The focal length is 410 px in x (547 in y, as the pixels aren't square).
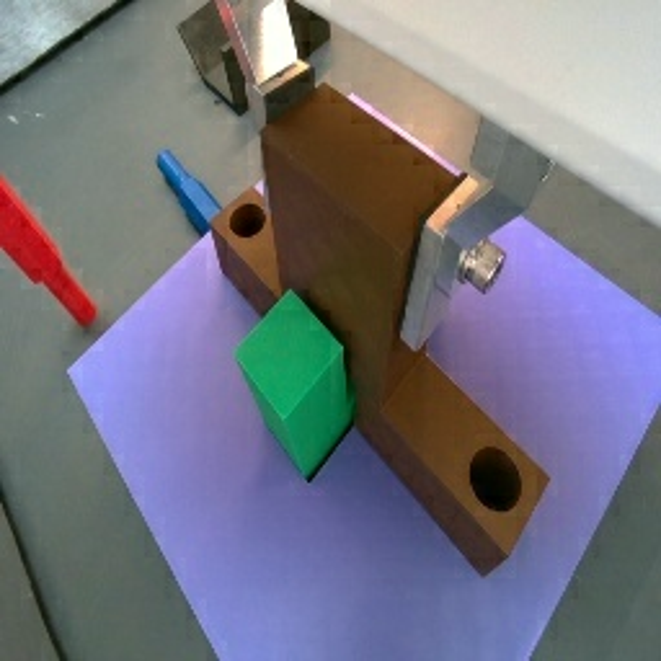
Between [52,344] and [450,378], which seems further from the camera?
[52,344]

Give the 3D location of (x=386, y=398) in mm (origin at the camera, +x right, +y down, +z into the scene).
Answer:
(27, 21, 173)

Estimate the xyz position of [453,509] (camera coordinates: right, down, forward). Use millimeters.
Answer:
(53, 54, 164)

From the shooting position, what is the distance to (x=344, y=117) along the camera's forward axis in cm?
14.3

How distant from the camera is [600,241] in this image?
0.284m

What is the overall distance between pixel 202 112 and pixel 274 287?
24.5 cm

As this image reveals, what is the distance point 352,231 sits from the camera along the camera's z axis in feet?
0.412

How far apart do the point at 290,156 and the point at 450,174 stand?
0.052m

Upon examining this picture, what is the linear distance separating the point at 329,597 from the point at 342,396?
2.48 inches

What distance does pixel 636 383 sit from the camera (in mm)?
190

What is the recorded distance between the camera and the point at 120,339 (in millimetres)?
228

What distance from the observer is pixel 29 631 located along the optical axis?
0.212m

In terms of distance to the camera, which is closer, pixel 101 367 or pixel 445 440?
pixel 445 440

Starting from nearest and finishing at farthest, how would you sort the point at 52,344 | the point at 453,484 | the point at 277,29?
the point at 277,29 → the point at 453,484 → the point at 52,344

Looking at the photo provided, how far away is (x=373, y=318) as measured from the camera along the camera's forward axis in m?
0.141

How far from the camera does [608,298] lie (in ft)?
0.682

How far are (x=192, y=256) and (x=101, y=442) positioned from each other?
0.112m

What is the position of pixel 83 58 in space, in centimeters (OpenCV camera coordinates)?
(-26.5, -22.9, 44.4)

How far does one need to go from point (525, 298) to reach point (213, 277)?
0.174 m

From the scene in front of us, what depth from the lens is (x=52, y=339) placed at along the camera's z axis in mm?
301

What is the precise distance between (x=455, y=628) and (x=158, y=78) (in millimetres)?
443

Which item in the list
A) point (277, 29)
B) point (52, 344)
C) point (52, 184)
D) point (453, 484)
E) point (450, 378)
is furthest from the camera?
point (52, 184)
